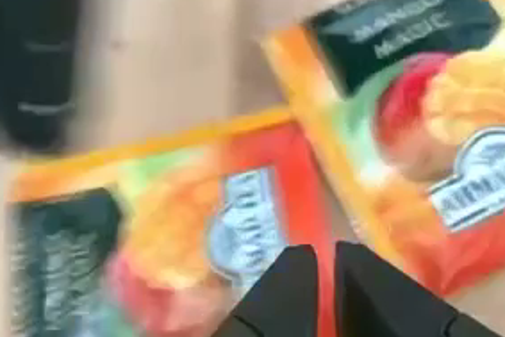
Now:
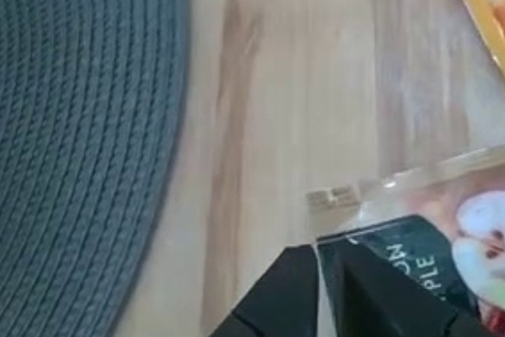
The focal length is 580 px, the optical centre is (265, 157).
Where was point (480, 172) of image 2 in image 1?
out of view
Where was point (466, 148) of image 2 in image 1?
out of view
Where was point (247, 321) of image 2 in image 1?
on the gripper
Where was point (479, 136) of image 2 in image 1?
out of view
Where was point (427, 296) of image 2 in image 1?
on the gripper
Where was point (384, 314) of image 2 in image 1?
on the gripper
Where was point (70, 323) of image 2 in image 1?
out of view
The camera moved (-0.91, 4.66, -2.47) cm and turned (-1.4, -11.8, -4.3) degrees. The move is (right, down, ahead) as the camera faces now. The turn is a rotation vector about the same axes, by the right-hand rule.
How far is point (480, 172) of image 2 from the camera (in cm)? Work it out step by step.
In image 1: out of view, so can't triangulate
Depth by eye ≈ 13.1 cm
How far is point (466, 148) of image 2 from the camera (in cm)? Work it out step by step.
In image 1: out of view, so can't triangulate
Depth by eye ≈ 13.4 cm
